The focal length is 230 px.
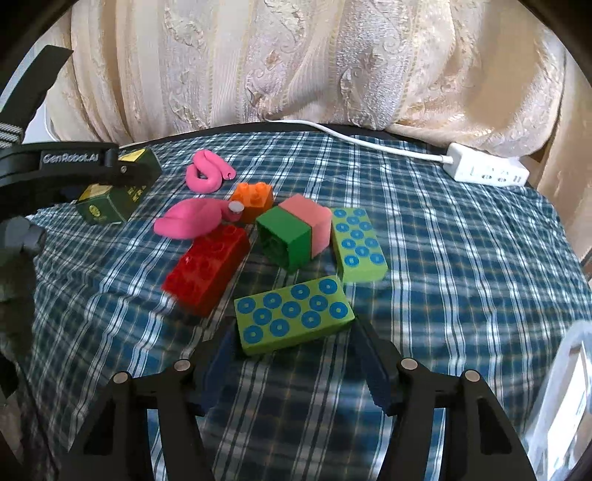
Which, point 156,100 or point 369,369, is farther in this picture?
point 156,100

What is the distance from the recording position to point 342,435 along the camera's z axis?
0.086m

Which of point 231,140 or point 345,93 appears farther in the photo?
point 231,140

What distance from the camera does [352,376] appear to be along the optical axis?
4.16 inches

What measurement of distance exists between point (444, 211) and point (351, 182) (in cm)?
9.9

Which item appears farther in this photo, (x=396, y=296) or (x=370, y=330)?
(x=396, y=296)

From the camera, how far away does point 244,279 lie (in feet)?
0.485

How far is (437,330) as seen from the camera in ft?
0.382

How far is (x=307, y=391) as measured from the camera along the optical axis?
0.335 ft

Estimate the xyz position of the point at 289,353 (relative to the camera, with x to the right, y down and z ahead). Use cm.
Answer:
(-0.4, 5.0, 11.5)

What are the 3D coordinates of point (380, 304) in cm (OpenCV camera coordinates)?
(5.1, 2.7, 13.1)

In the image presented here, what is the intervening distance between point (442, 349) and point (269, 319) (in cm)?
10.3

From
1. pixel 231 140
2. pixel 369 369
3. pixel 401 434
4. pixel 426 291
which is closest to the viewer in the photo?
pixel 401 434

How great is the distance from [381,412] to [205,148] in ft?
1.213

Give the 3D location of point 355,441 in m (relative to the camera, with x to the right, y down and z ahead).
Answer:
(0.028, 0.089, 0.083)

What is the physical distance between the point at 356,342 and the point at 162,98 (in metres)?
0.494

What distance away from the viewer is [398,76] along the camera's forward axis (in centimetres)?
18.9

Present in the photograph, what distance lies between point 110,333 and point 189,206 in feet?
0.371

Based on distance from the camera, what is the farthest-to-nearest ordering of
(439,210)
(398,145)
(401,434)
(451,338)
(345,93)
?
(398,145) > (345,93) > (439,210) > (451,338) > (401,434)

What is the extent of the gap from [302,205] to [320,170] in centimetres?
10.8

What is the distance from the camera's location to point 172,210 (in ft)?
0.518

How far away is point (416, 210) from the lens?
186 millimetres

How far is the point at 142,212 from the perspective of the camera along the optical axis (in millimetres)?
205
